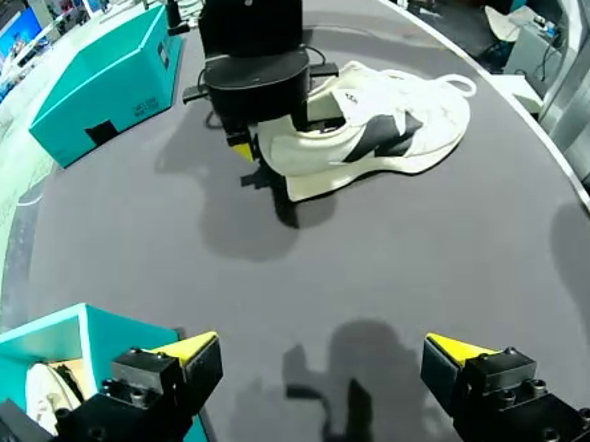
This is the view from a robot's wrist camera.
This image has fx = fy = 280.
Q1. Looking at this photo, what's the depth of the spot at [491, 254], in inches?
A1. Maybe 10.5 inches.

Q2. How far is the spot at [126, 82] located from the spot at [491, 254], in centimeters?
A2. Around 60.7 centimeters, point to point.

